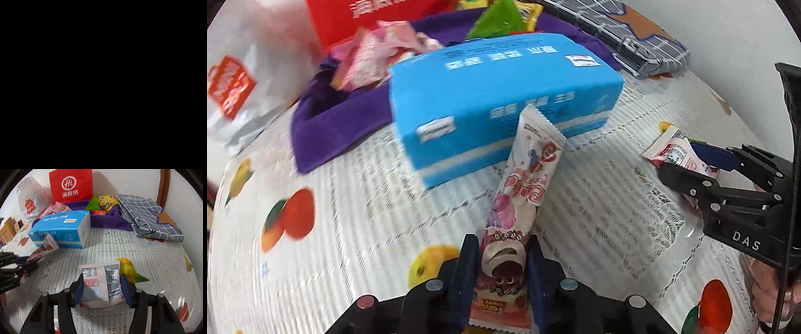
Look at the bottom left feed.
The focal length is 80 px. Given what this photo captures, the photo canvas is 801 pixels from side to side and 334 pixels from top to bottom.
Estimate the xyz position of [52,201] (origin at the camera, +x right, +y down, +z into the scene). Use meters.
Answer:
(-0.312, -0.333, 0.319)

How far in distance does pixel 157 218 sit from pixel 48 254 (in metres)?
0.414

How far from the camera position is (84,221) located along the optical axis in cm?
14.6

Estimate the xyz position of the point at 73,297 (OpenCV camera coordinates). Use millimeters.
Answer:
(-30, 43, 67)

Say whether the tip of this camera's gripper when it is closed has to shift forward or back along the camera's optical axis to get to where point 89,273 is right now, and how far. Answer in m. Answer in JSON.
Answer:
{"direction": "back", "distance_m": 0.023}

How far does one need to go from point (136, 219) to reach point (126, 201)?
0.479 ft

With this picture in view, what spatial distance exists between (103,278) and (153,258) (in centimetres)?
12.6

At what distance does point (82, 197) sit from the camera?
11.95 inches

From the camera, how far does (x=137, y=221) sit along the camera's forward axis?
177 mm

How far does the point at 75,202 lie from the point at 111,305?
1.427 feet

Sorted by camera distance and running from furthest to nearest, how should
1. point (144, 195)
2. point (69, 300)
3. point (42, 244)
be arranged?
1. point (144, 195)
2. point (42, 244)
3. point (69, 300)

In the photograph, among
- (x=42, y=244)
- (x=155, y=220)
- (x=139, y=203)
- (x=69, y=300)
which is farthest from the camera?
(x=139, y=203)

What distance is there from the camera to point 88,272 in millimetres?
108

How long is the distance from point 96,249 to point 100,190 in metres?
0.443

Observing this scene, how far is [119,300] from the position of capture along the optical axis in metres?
0.090

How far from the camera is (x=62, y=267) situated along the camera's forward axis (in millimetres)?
134

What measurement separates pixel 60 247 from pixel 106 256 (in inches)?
4.26

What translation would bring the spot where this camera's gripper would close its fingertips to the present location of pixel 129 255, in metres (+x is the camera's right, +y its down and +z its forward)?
(0.053, -0.036, 0.025)

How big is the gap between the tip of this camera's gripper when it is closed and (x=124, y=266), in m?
0.042

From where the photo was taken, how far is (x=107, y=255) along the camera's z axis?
0.505 feet

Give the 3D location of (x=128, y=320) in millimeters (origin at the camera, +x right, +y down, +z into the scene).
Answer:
(36, 95, 81)

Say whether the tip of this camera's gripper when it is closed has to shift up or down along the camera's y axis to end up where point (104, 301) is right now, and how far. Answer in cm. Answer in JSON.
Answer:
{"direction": "down", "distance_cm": 2.2}

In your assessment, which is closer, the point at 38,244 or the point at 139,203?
the point at 38,244

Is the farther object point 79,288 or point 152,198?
point 152,198

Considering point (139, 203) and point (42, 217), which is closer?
point (42, 217)

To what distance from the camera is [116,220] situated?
196 mm

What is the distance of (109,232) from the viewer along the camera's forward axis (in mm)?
200
